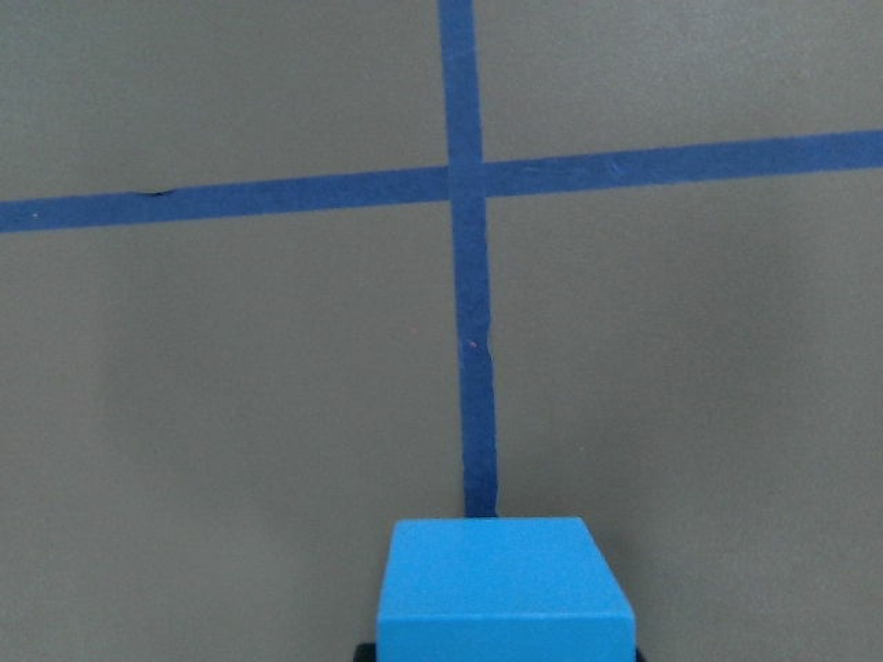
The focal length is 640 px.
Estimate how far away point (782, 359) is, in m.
0.173
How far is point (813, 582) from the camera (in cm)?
17.3
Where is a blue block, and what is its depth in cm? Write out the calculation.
Location: (476, 589)
Edges: (382, 590), (621, 590)
Apparent size = 621 - 382 = 239 px
Real size ≈ 4.8 cm
Depth = focal length * real size / apparent size = 640 * 4.8 / 239 = 12.9 cm
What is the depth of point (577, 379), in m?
0.180
